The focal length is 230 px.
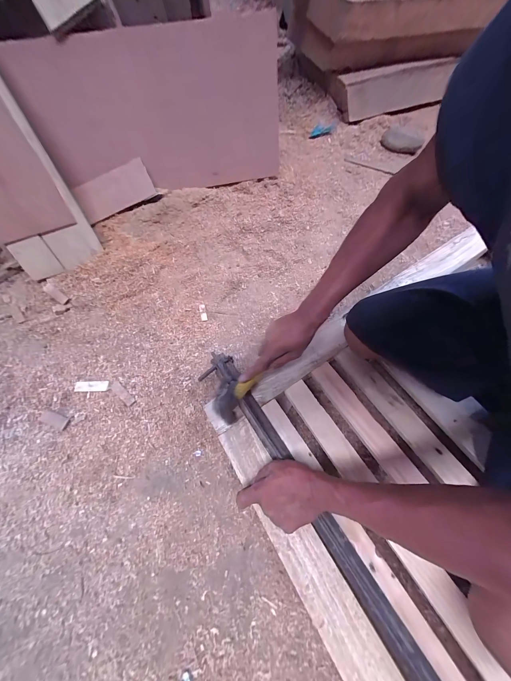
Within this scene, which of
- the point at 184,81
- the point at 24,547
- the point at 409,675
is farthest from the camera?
the point at 184,81

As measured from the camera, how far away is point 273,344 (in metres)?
0.436

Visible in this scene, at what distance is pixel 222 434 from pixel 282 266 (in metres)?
0.506

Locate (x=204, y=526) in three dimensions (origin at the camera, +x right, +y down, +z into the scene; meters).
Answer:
(-0.113, 0.417, 0.506)

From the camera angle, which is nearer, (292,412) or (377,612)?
(377,612)

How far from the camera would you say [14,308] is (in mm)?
660

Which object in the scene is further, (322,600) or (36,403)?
(36,403)

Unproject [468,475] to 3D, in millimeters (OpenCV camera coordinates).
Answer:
(391, 249, 416)

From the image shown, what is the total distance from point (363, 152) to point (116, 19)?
2.700 ft

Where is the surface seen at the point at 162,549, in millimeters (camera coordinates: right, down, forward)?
(-201, 453, 491)

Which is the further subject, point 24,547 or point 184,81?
point 184,81

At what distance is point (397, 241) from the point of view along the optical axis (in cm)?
37.3

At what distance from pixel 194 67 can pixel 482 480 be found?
1246mm

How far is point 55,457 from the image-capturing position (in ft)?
1.798

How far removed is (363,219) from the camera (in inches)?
14.76

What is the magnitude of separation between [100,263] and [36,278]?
0.199 meters

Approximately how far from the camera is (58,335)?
0.638 m

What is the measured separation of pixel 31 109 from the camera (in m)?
0.537

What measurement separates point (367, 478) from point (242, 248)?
67.1 cm

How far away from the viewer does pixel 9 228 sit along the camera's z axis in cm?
59.6

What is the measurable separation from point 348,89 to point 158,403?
135.2 centimetres

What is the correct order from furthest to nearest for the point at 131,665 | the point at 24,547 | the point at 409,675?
the point at 24,547 → the point at 131,665 → the point at 409,675

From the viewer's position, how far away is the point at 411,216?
347 millimetres
